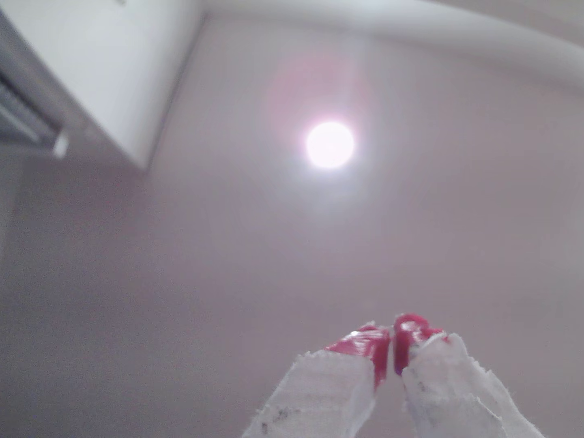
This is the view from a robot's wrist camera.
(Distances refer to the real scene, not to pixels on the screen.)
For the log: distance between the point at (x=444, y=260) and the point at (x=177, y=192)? 499 mm
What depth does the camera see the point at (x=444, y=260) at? 850 mm
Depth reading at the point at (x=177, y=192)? 901 mm
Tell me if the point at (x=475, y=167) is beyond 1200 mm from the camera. no
